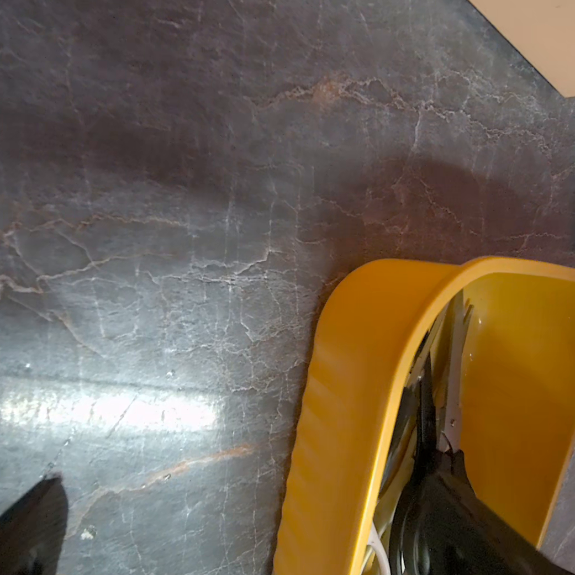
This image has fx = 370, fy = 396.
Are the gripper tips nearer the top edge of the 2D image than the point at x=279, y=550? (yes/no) yes
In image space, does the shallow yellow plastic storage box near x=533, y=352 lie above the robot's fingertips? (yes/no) yes
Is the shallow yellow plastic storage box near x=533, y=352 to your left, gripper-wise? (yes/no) no
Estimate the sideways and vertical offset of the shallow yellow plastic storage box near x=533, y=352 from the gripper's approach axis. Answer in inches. right: 7.0 inches, down: 1.9 inches
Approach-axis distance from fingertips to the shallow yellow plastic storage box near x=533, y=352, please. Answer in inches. roughly 4.9 inches
